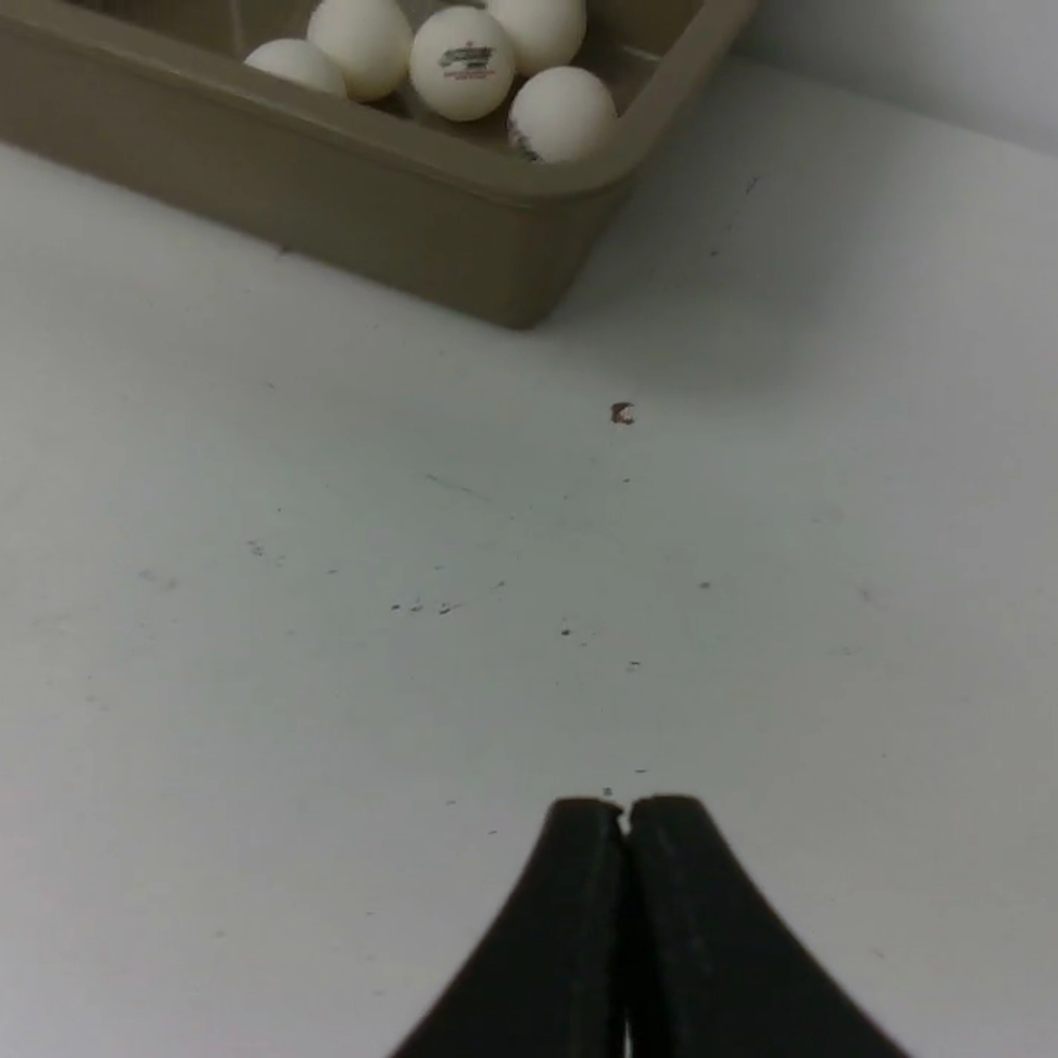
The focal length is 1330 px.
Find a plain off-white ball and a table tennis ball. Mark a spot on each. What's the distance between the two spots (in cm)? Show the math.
Plain off-white ball: pixel (350, 46), depth ≈ 48.6 cm
Table tennis ball: pixel (460, 53), depth ≈ 48.5 cm
Gap in the image plane ≈ 4.0 cm
Depth gap = 48.6 − 48.5 = 0.1 cm
Total distance = √(gap in the image plane² + depth gap²) = √(4.0² + 0.1²) = 4.0 cm
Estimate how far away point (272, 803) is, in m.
0.357
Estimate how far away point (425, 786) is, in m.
0.363
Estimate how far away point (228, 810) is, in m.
0.355
